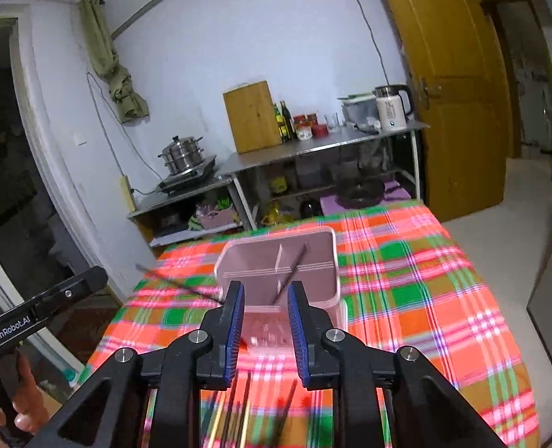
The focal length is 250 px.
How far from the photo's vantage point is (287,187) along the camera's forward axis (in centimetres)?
162.4

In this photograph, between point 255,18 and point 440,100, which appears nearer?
point 440,100

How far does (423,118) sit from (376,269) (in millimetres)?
1201

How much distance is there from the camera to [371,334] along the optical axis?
0.963 feet

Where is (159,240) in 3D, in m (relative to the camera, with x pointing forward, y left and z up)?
(1.497, 0.768, -0.110)

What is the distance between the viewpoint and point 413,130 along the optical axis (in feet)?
3.54

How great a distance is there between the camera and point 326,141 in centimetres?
124.9

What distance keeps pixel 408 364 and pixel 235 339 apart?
0.06 meters

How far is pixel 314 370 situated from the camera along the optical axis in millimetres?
67

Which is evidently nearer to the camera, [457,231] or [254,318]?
[254,318]

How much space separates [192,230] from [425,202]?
1509 mm

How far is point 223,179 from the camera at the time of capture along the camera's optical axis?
4.150 ft

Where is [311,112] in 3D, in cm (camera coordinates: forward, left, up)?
(149.3, -24.1, 73.5)

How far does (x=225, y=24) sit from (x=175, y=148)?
3.062ft

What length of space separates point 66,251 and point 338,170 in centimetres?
224.4

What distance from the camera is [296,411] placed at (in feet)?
0.75

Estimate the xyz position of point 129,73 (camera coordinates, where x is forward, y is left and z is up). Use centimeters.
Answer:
(133.4, 107.2, 113.8)

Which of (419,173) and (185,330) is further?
(419,173)

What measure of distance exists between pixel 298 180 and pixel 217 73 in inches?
36.14

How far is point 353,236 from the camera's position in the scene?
1.674 ft

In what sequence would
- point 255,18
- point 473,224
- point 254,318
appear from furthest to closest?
1. point 473,224
2. point 255,18
3. point 254,318

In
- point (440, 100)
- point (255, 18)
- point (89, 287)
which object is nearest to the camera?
point (89, 287)

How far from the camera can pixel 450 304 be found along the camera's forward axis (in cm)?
27.4
